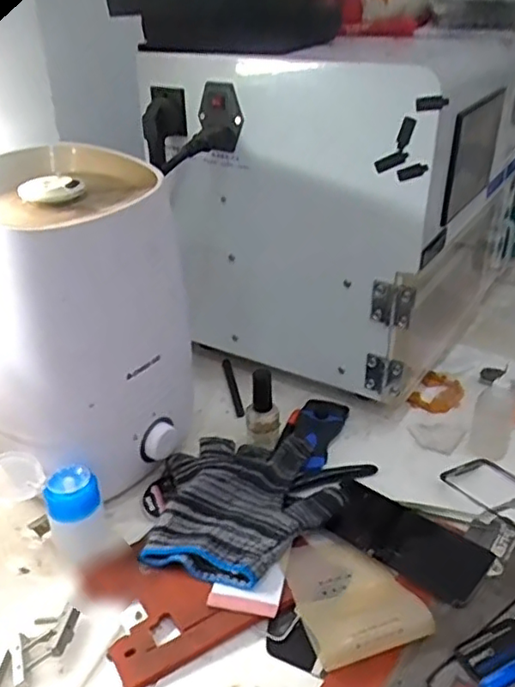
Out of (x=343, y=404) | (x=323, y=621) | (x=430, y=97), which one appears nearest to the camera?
(x=323, y=621)

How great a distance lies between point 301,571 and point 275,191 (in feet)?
1.102

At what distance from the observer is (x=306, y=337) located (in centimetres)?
64.3

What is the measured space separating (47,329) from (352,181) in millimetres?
279

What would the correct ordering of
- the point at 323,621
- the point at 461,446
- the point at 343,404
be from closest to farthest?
the point at 323,621
the point at 461,446
the point at 343,404

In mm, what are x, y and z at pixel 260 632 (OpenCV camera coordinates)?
(2, 203, 431)

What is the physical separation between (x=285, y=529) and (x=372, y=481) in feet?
0.353

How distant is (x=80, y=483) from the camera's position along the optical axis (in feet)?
1.543

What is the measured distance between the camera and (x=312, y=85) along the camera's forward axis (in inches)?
20.85

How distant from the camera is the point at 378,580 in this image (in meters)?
0.458

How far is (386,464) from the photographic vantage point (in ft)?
1.890

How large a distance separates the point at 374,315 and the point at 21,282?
1.037ft

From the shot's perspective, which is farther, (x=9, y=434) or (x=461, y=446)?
(x=461, y=446)

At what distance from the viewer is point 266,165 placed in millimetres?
580

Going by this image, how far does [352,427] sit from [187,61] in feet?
1.233

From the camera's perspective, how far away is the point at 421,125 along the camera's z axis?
0.493 m

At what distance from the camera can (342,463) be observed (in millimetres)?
578

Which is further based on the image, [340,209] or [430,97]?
[340,209]

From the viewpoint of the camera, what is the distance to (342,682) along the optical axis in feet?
1.303

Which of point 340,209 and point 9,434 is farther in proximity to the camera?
point 340,209

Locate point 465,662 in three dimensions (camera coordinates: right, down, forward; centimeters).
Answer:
(13.4, 20.6, 39.9)

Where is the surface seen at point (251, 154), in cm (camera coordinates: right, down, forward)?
(-0.6, -17.4, 58.6)

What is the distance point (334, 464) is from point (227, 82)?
0.356 m
